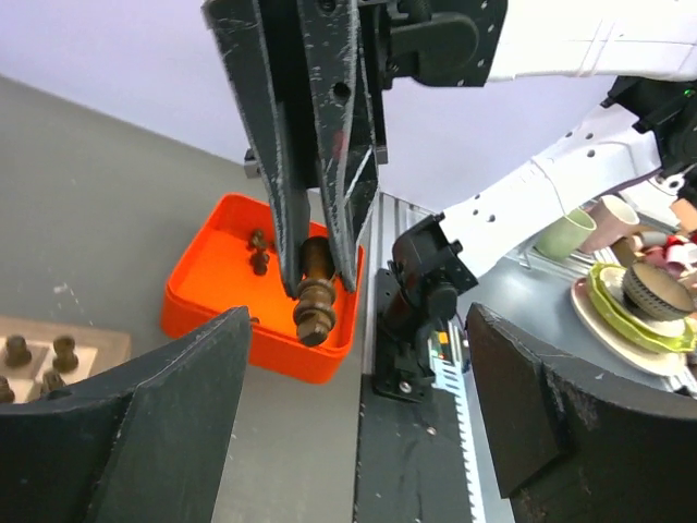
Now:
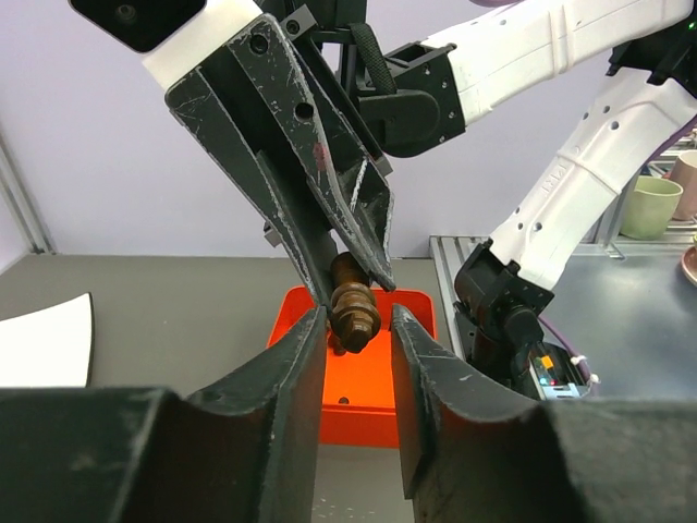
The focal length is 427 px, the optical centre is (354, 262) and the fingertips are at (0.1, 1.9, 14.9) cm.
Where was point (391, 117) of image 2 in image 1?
[426, 47]
